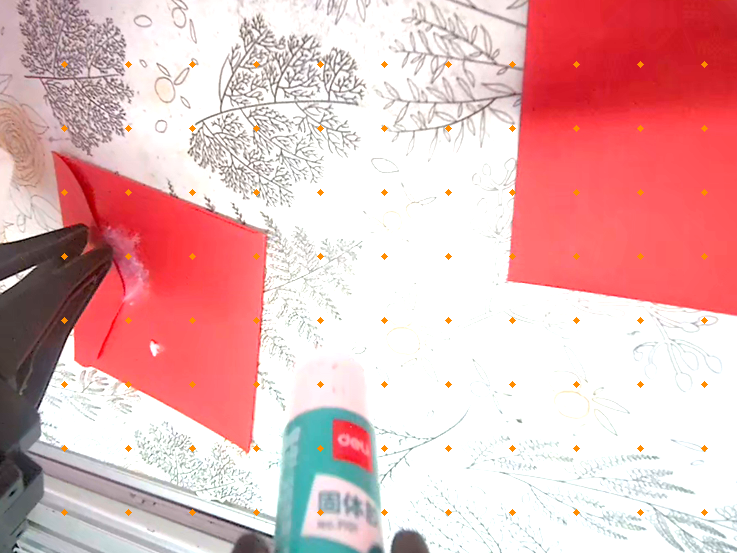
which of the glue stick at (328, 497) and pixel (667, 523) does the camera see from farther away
pixel (667, 523)
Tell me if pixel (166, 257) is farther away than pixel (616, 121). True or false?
true
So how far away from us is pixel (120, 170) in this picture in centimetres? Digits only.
22.2
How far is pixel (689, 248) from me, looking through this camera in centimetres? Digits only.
15.2
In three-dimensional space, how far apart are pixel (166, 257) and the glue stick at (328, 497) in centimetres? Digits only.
17.4
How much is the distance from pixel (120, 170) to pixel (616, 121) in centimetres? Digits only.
18.2
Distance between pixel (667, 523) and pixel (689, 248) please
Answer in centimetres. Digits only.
9.1
